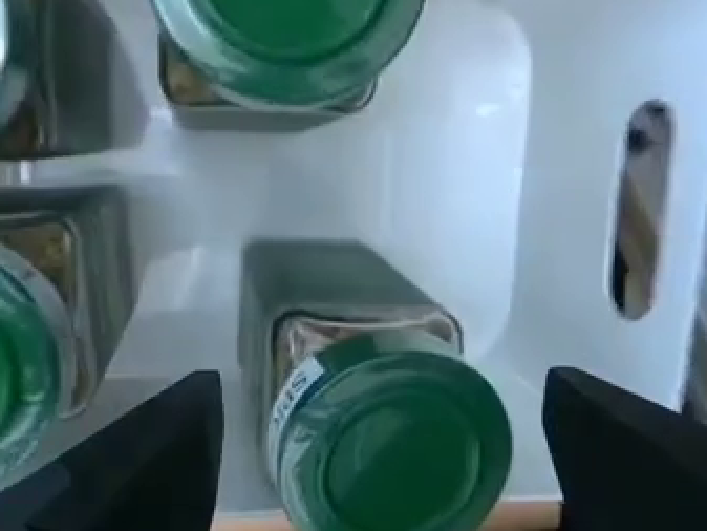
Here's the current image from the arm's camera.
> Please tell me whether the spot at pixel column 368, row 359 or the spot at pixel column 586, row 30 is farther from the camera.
the spot at pixel column 586, row 30
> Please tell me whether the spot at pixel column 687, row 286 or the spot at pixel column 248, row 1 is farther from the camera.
the spot at pixel column 687, row 286
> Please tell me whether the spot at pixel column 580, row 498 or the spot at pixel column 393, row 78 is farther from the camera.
the spot at pixel column 393, row 78
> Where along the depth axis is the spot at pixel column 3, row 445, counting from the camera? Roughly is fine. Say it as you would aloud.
one hundred nine millimetres
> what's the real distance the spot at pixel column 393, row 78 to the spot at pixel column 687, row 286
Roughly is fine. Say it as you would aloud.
one hundred seven millimetres
